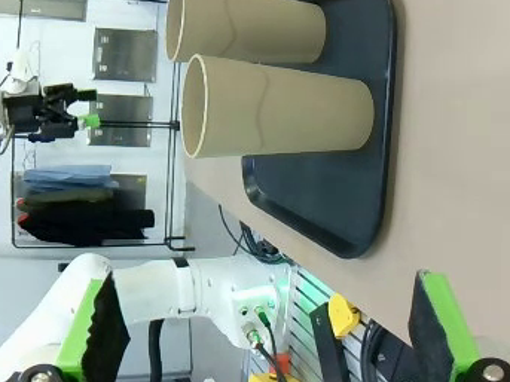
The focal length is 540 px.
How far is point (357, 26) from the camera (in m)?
0.50
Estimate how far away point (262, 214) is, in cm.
71.4
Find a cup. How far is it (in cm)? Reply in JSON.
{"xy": [214, 20], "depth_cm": 50.4}
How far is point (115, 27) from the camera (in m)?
4.14
